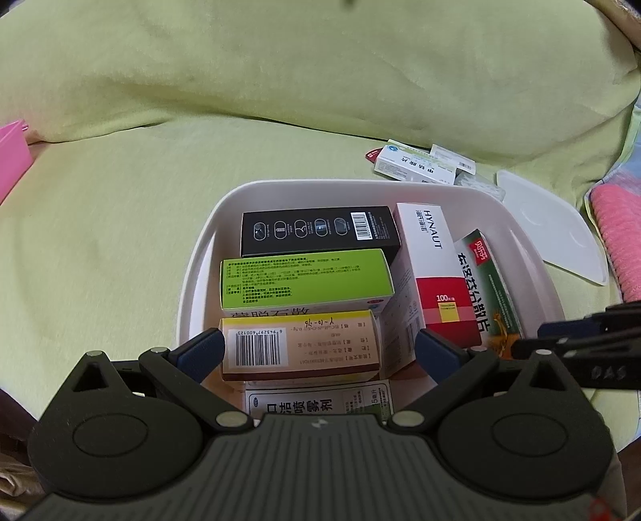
Could you tell me the width of the green box near (352,279)? Answer: Around 4.2 cm
What is the distance between the camera and the green box near (352,279)? Answer: Around 20.8 cm
how big is the green box near (352,279) lengthwise Answer: Around 11.8 cm
